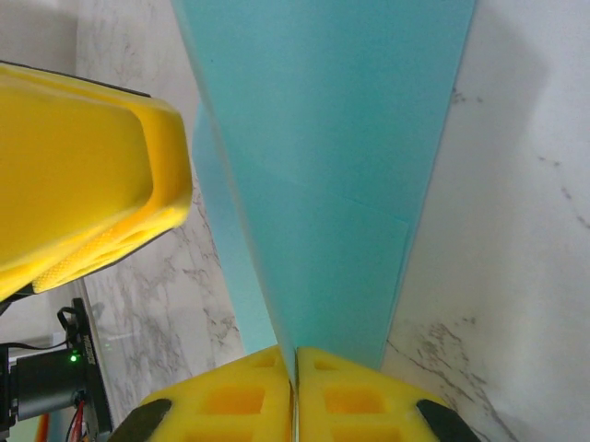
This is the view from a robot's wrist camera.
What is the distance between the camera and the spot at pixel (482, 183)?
That's 65 millimetres.
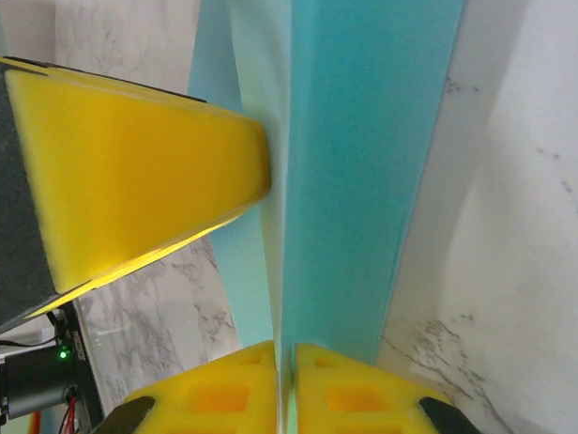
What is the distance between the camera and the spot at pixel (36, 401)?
That's 361 millimetres.
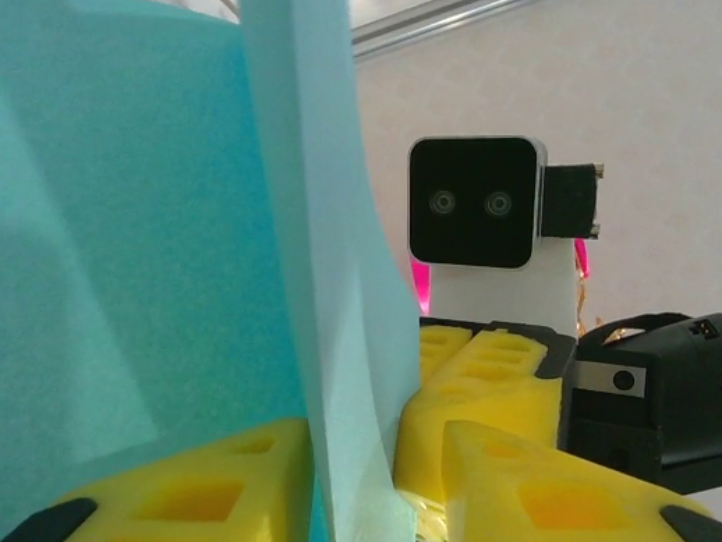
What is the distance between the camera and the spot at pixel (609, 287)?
That's 678 millimetres.
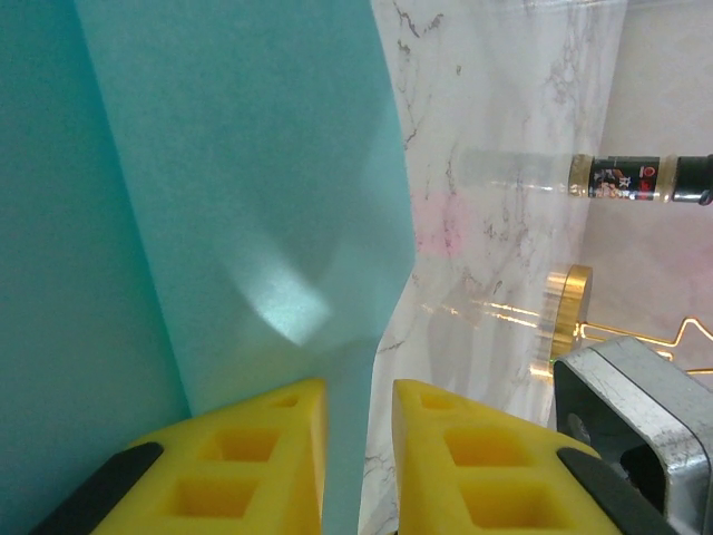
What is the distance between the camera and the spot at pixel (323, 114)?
That's 89 millimetres.
